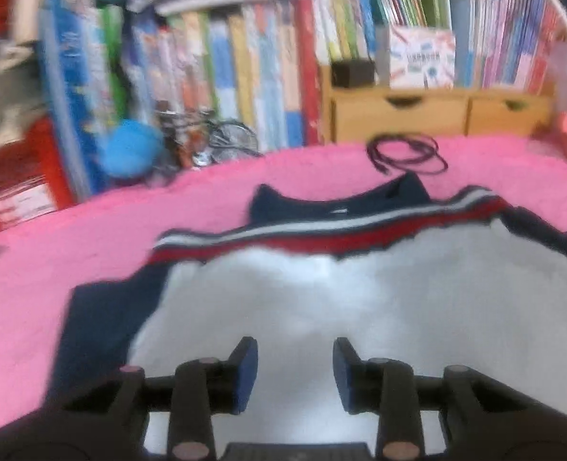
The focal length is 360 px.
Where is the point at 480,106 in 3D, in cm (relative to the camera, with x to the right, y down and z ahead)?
(31.3, -20.7, 49.0)

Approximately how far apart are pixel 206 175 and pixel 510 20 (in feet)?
1.808

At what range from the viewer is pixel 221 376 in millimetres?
95

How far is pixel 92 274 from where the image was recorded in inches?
11.10

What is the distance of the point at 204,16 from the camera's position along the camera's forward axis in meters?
0.396

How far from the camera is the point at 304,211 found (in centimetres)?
30.6

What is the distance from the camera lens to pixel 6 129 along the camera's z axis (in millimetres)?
337

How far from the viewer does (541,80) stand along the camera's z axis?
50.4 cm

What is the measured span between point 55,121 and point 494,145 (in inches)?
25.01

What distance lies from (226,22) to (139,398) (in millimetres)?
464

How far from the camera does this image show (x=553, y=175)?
42.9cm

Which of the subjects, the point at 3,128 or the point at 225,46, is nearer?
the point at 3,128

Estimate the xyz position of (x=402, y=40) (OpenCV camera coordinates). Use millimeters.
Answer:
(163, -270, 433)

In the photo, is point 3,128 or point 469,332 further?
point 3,128

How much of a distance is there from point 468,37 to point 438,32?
7.2cm

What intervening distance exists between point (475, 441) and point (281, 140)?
1.590ft

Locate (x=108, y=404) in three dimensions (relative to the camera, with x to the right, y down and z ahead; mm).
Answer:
(-45, 43, 75)

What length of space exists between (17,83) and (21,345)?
0.296 meters

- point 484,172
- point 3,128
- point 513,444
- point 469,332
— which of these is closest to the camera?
point 513,444

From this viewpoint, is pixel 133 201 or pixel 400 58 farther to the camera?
pixel 400 58

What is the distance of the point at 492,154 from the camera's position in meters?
0.468

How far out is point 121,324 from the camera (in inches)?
8.75

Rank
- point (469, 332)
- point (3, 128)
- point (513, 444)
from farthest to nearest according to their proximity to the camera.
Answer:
point (3, 128), point (469, 332), point (513, 444)
